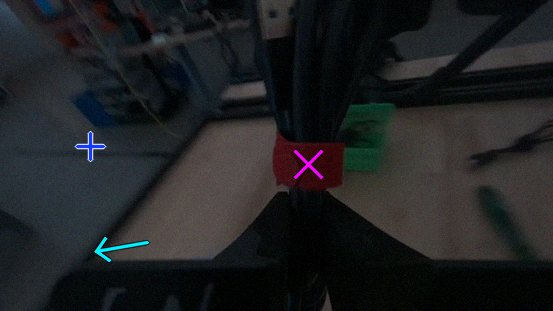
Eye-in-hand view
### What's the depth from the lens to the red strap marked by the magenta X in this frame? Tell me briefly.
It's about 0.08m away.

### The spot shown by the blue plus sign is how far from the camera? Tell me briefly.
3.17m, roughly.

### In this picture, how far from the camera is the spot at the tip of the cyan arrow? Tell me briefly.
0.48m, roughly.

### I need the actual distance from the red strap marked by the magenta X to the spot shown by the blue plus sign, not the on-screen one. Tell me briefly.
About 3.77m, straight-line.

